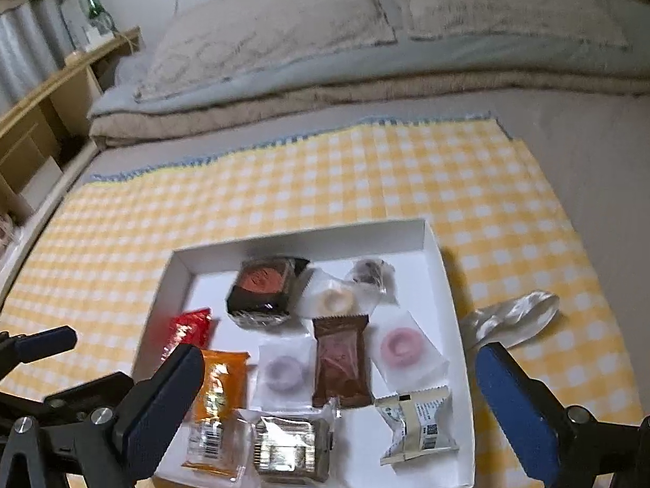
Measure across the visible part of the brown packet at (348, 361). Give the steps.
Physical size ≈ 4.6 cm
Edge pixels: (315, 363), (367, 361)
Size in the image = sqrt((367 - 315)^2 + (363 - 361)^2) = 52 px
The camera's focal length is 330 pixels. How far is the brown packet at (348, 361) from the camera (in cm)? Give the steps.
Distance from the camera = focal length * physical size / size in the image = 330 * 4.6 / 52 = 29.2 cm
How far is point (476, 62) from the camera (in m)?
0.576
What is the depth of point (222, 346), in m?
0.317
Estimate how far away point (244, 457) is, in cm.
23.6
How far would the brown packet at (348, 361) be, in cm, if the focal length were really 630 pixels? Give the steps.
Distance from the camera = focal length * physical size / size in the image = 630 * 4.6 / 52 = 55.7 cm
